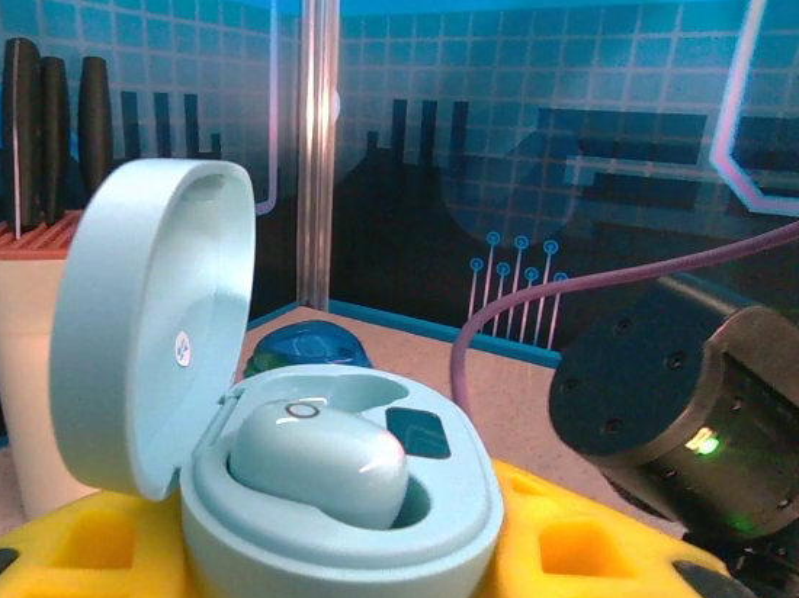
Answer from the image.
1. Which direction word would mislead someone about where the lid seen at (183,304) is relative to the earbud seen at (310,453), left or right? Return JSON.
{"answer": "right"}
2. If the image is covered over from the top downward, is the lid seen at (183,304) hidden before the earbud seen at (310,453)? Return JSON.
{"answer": "yes"}
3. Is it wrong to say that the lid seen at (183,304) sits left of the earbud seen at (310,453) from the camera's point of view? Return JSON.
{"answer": "no"}
